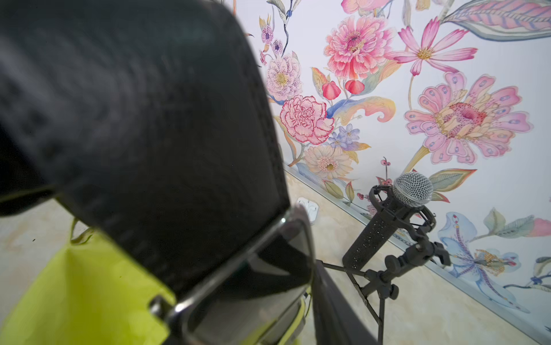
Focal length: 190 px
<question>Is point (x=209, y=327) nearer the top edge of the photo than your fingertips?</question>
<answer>no</answer>
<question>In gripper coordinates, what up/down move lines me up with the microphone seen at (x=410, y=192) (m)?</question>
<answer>0.073 down</answer>
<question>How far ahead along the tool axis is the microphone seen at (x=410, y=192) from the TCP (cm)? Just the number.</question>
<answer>17.9</answer>
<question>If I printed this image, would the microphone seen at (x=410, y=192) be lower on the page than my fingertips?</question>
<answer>no</answer>
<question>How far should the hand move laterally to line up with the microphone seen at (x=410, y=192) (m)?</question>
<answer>0.208 right</answer>
